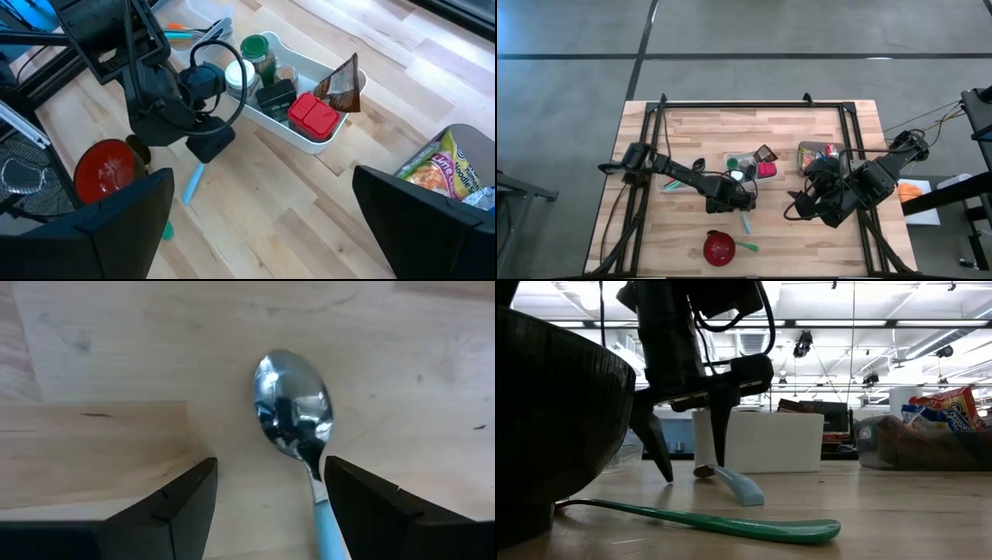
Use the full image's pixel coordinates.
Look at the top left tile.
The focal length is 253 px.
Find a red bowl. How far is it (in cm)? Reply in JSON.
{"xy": [108, 168], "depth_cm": 43.8}
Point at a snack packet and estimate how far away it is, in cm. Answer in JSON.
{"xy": [453, 175], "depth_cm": 29.9}
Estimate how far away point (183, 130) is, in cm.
27.5
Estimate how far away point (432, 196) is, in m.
0.079
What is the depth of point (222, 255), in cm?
39.3
